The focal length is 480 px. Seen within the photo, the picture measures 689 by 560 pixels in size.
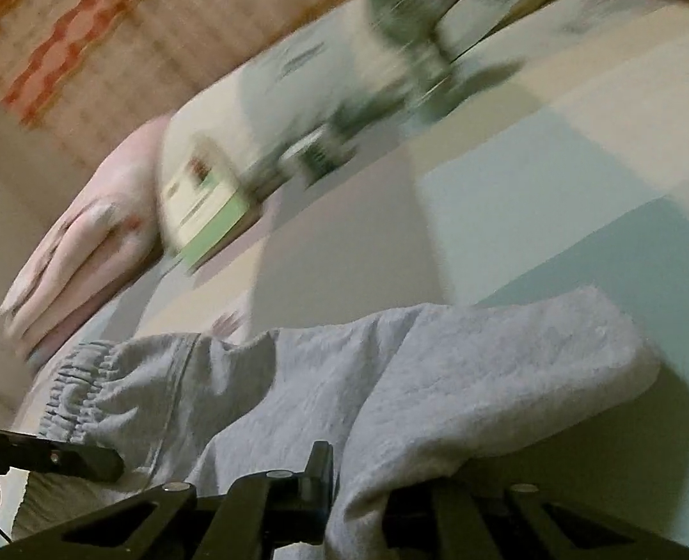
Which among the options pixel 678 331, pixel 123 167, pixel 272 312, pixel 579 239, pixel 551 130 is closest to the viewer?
pixel 678 331

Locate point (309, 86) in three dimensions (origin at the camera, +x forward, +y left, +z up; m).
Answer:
(0.766, 0.060, 0.330)

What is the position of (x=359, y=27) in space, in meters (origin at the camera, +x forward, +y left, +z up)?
(0.758, -0.025, 0.447)

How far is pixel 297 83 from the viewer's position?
77.9 cm

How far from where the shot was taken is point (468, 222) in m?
0.389

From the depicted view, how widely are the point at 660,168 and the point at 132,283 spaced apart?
1161 mm

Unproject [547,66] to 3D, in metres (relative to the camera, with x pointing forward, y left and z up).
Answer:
(0.529, -0.253, 0.281)

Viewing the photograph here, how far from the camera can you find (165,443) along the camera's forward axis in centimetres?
20.8

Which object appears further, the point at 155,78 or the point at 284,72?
the point at 155,78

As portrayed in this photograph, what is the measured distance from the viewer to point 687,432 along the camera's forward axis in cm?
16.1

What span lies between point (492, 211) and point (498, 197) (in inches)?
0.73

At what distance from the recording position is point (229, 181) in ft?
2.696

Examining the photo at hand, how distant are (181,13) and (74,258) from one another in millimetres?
1630

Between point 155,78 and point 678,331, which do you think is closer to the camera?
point 678,331

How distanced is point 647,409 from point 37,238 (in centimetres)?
288.4

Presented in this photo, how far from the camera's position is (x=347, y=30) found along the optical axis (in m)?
0.763

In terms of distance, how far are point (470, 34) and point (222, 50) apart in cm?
180.1

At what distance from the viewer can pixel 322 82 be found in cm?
75.2

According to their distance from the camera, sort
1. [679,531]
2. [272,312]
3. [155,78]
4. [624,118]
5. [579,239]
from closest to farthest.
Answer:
[679,531], [579,239], [624,118], [272,312], [155,78]

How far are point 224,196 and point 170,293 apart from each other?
0.650 feet

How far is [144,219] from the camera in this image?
105.9 cm

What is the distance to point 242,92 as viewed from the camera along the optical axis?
0.846 metres

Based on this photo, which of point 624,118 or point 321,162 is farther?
point 321,162
